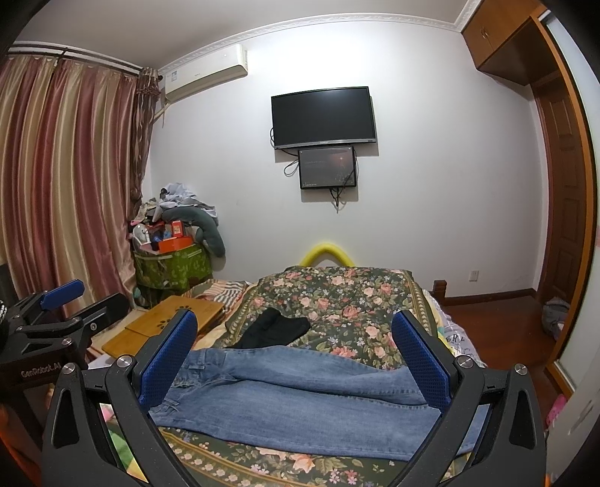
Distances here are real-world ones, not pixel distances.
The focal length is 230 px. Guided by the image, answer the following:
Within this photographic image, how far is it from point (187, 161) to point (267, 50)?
1217 mm

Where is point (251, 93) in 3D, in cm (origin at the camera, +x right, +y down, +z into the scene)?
(-37.9, -121.5, 156.4)

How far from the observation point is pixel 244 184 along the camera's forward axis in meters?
1.756

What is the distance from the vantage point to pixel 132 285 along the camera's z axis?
57.61 inches

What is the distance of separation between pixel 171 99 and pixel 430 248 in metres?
2.632

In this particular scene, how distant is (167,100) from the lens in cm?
167.6

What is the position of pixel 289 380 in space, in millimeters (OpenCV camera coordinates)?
(-20, 278, 413)

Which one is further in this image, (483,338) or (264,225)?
(264,225)

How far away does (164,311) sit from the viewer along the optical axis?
0.885 meters

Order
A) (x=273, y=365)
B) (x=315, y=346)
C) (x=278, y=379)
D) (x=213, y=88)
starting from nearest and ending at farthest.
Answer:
(x=278, y=379) → (x=273, y=365) → (x=315, y=346) → (x=213, y=88)

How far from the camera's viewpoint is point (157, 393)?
62 millimetres

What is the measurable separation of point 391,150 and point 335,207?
60.0 cm

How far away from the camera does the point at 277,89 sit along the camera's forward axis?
4.990 ft

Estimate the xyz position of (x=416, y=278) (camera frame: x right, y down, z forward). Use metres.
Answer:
(0.920, 0.275, 1.661)

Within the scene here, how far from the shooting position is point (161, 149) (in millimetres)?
1825

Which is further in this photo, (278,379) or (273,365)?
(273,365)

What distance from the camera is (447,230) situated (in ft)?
5.002

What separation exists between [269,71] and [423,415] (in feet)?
7.006

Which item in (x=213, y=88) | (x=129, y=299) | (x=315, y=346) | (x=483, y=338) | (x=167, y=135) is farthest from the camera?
(x=167, y=135)

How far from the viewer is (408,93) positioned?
1338 mm

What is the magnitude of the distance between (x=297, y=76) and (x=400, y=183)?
1129mm

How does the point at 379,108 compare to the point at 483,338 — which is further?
the point at 379,108

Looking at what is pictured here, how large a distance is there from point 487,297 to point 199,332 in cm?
220.1
